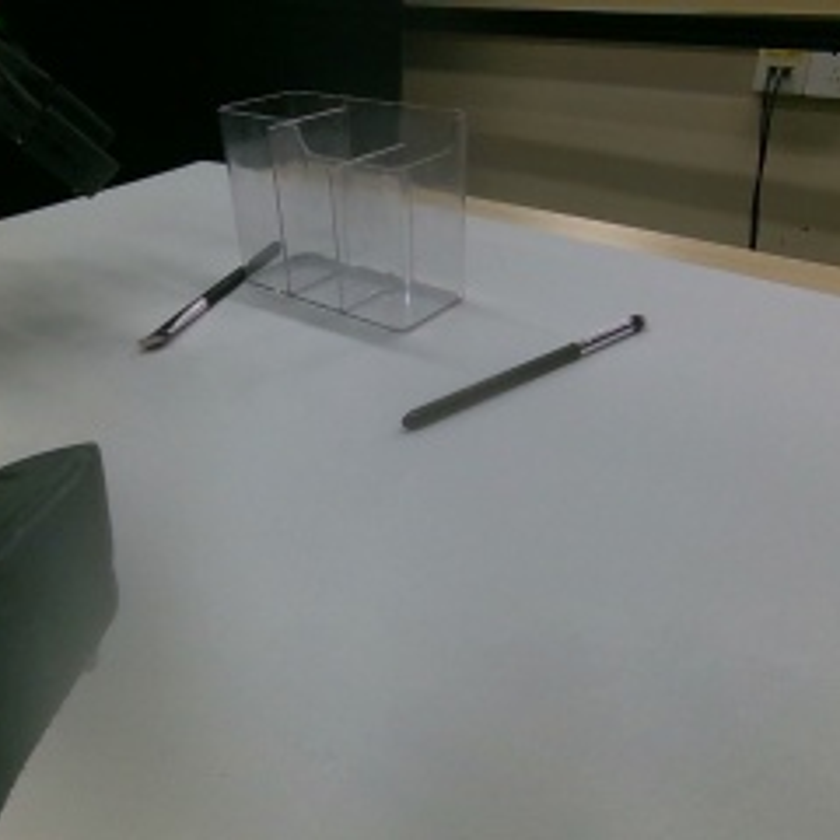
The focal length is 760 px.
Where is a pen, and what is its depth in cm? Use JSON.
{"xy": [470, 393], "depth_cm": 33.3}
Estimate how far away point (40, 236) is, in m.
0.547
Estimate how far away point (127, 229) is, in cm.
55.5
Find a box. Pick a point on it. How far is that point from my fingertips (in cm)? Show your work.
Where the fingertips would meet: at (471, 463), depth ≈ 11.2 cm
Box: at (365, 236), depth ≈ 37.7 cm
Forward = object depth - fingertip depth = 37.7 - 11.2 = 26.5 cm
Right of the fingertips ≈ -3.2 cm
Down from the fingertips ≈ -9.7 cm
Total distance = sqrt(forward^2 + right^2 + down^2) = sqrt(26.5^2 + (-3.2)^2 + (-9.7)^2) = 28.4 cm
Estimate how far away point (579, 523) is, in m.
0.266
